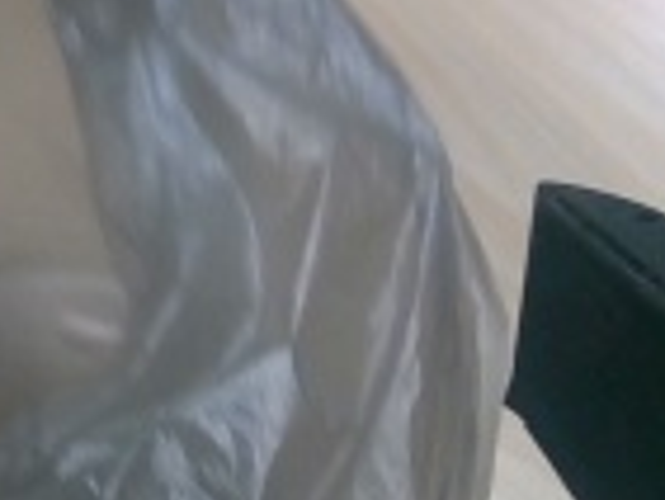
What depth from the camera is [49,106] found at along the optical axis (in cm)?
31.1

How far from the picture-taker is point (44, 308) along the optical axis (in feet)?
0.916

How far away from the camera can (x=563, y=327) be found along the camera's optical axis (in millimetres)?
97

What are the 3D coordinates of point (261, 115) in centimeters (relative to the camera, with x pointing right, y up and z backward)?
(-2.2, 4.1, -31.2)

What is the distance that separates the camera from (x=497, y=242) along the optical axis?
0.309 metres

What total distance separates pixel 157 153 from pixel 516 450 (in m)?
0.130

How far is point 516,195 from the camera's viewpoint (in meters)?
0.317

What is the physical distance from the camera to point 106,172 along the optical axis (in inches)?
11.93

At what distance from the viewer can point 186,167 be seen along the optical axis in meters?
0.305

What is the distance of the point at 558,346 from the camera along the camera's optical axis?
98 mm

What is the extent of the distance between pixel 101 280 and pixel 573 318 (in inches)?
8.30

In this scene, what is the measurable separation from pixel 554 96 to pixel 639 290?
0.834 feet

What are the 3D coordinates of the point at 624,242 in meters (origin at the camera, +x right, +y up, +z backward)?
(0.024, 0.001, -0.093)

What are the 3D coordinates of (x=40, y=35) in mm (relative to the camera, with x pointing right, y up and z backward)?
(-95, 70, -321)

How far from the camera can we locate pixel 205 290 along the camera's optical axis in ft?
0.946

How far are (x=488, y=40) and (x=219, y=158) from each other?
97 mm
